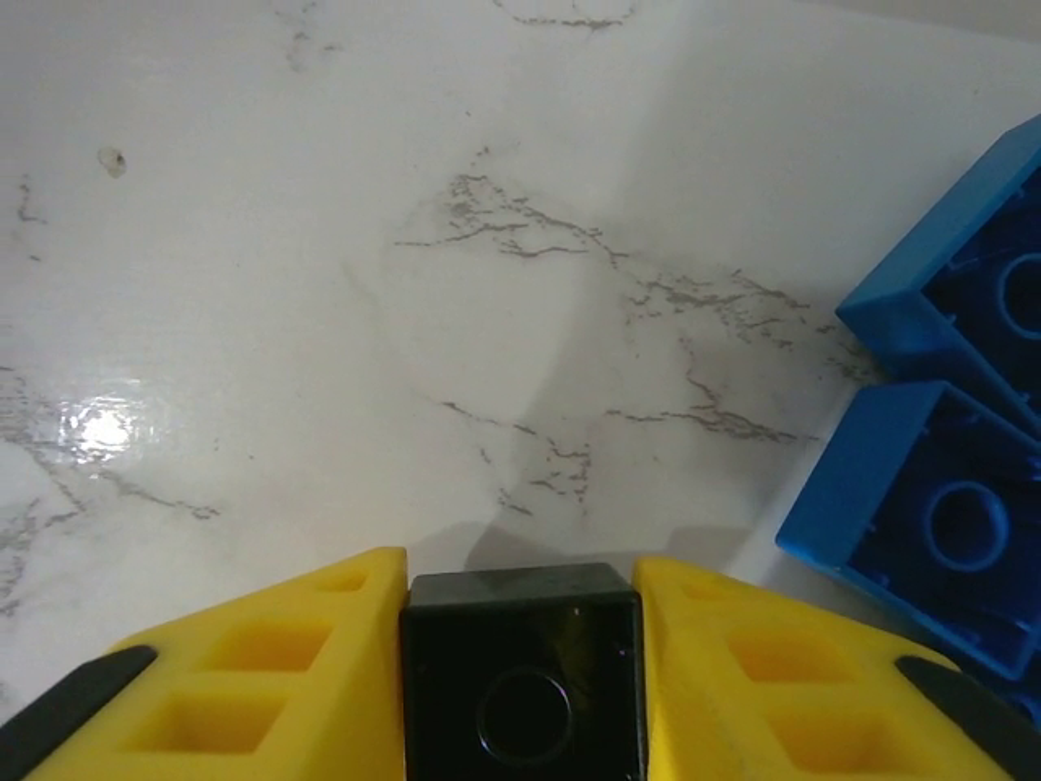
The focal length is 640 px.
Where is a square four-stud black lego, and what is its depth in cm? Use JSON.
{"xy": [522, 659], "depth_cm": 8.3}
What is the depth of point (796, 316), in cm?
11.4
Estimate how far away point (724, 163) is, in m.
0.114
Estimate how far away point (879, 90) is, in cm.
11.7
